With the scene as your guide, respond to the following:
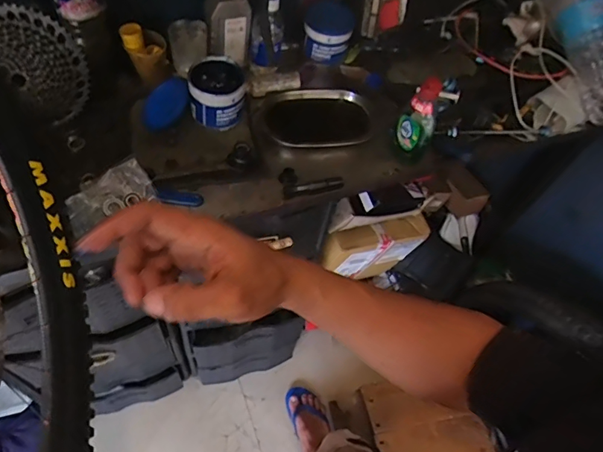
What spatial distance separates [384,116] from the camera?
89.9cm

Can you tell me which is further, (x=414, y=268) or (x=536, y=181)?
(x=414, y=268)

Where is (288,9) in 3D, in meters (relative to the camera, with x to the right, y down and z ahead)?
(-0.027, -0.431, 0.906)

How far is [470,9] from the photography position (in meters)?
1.040

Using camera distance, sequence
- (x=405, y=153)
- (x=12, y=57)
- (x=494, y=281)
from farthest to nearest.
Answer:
1. (x=494, y=281)
2. (x=405, y=153)
3. (x=12, y=57)

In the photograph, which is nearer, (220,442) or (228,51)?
(228,51)

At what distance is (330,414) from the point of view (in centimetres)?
136.4

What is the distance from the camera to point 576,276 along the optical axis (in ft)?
3.982

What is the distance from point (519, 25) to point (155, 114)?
2.550 ft

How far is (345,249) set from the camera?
1089mm

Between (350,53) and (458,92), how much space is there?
273 mm

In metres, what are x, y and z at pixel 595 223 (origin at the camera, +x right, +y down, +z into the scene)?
(0.653, -0.005, 1.066)

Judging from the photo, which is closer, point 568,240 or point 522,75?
point 522,75

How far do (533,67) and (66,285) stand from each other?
37.89 inches

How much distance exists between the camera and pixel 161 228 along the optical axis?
0.300 meters

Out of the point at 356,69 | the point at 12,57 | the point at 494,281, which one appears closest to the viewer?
the point at 12,57

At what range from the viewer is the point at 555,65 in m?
0.976

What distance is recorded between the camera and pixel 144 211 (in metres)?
0.292

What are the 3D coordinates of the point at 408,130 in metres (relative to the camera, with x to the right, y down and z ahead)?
(0.184, -0.165, 0.801)

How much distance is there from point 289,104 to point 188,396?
0.982 meters

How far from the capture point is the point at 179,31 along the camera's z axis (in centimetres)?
84.9

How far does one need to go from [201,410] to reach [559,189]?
3.747 feet

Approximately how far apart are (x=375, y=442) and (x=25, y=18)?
41.20 inches
